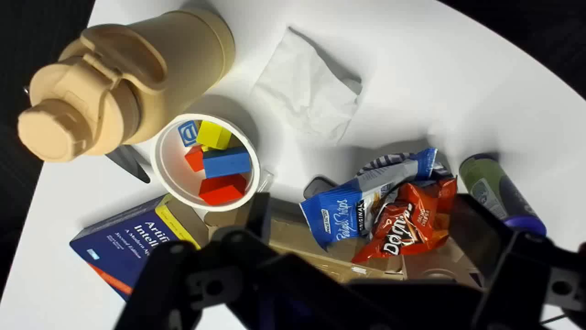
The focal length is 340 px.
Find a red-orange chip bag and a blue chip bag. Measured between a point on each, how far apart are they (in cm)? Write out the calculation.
Red-orange chip bag: pixel (409, 230), depth ≈ 42.1 cm
Blue chip bag: pixel (339, 210), depth ≈ 42.0 cm
Gap across the image ≈ 9.3 cm
Depth gap = 42.1 - 42.0 = 0.1 cm
Distance = √(gap across the image² + depth gap²) = √(9.3² + 0.1²) = 9.3 cm
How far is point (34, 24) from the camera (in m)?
1.246
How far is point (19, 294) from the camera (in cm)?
79.6
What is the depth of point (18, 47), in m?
1.300
